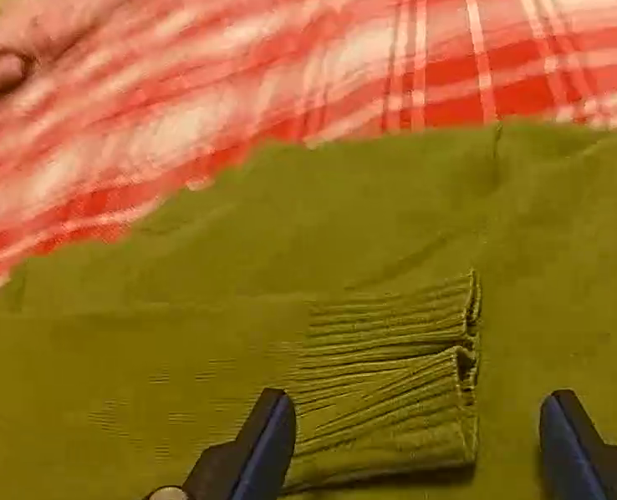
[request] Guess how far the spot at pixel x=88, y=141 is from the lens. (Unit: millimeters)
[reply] 480
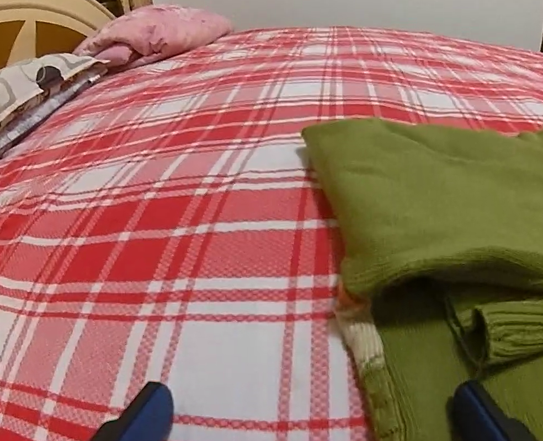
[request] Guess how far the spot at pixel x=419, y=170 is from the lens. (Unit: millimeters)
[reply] 182
